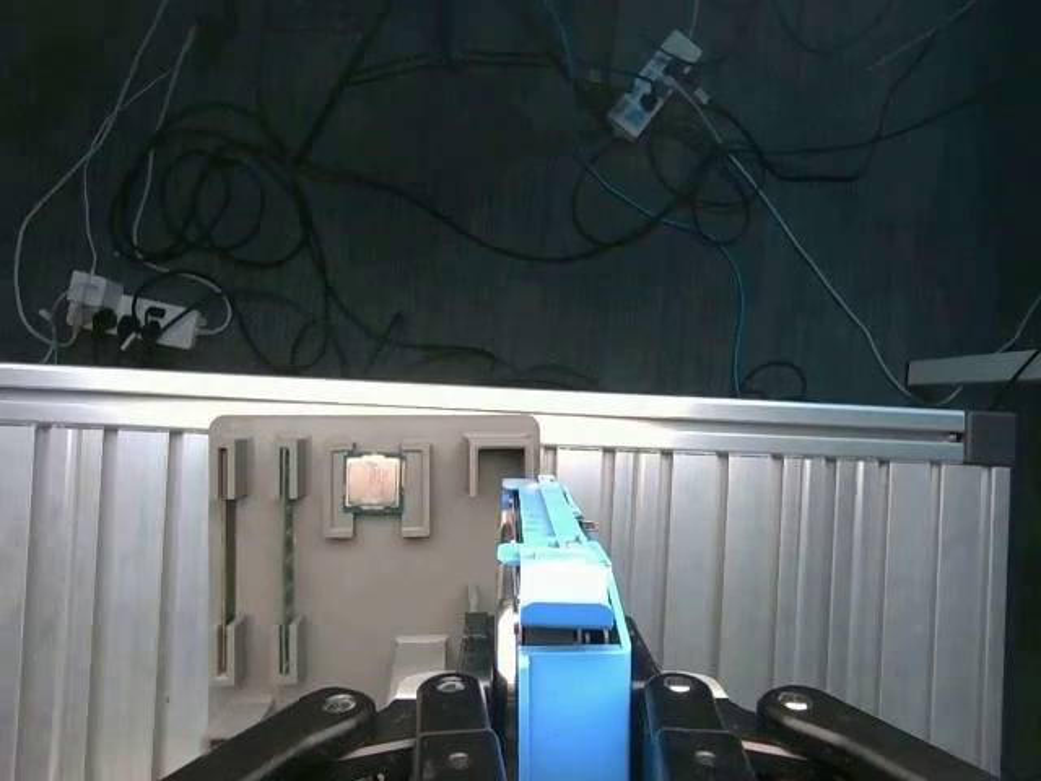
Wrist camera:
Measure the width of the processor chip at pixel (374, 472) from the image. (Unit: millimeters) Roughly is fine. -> About 35 mm
